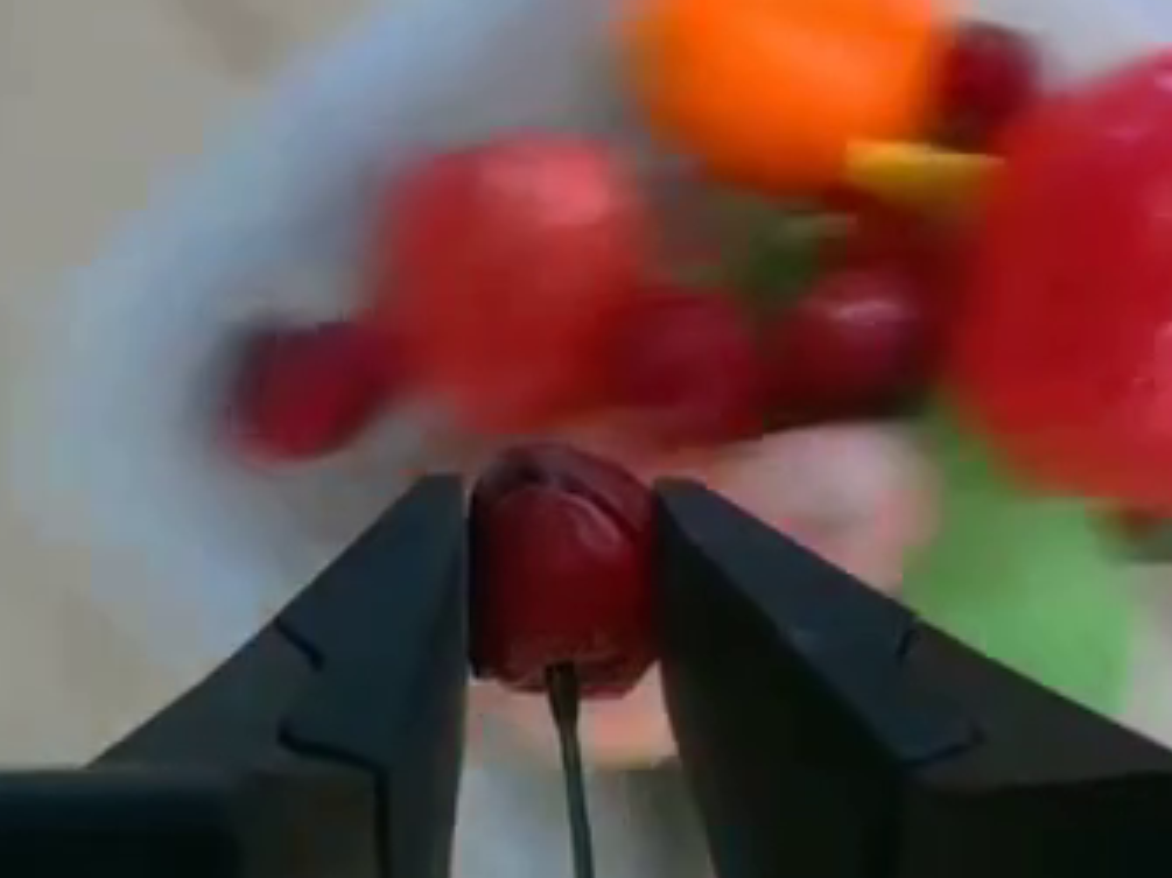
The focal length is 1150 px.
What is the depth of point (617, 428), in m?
0.179
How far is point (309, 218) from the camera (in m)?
0.215
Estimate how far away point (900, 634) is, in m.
0.073
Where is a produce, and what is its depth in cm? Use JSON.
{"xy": [519, 243], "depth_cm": 17.5}
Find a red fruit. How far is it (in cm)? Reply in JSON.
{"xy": [316, 372], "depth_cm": 19.5}
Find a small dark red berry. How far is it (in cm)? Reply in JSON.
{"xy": [991, 61], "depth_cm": 18.4}
